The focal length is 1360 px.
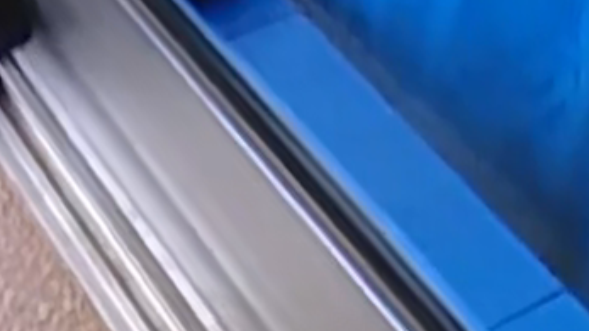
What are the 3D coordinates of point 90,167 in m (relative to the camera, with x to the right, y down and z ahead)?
(-0.086, 0.001, 0.573)

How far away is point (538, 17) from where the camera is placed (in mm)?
585

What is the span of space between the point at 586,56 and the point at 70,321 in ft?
0.807

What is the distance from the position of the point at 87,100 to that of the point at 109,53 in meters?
0.023

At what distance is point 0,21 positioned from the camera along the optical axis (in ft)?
2.003

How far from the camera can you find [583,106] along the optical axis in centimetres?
60.5

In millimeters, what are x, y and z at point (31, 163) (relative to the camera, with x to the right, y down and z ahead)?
(-112, -1, 574)

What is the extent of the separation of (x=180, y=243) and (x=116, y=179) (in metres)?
0.045

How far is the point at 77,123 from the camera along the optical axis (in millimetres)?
592

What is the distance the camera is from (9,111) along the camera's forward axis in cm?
59.4

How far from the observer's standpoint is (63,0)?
59.3cm

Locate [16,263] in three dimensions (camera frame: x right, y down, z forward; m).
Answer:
(-0.113, 0.040, 0.548)

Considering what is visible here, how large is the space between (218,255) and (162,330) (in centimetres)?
4.2

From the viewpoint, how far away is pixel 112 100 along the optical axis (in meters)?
0.597

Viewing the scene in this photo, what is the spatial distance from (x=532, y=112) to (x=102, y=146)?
0.638ft

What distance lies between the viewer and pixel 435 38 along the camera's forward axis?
622 millimetres

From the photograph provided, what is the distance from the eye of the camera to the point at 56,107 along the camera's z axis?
0.597m

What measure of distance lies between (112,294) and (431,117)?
19.0 cm
